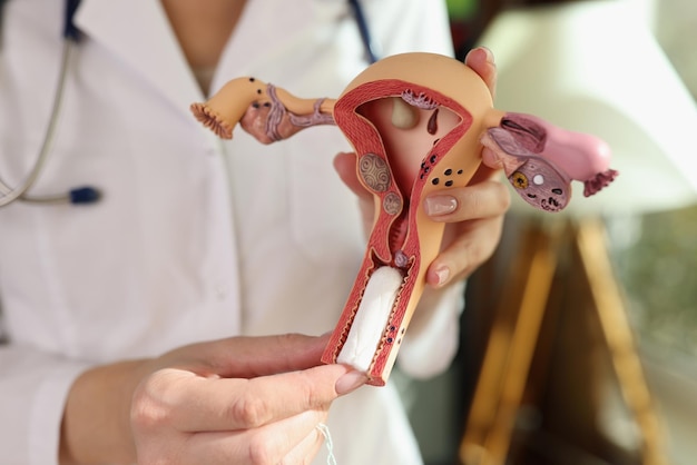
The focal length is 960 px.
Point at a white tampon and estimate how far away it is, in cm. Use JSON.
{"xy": [371, 318], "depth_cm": 41.1}
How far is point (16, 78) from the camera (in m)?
0.541
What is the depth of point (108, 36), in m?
0.533
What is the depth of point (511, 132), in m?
0.385
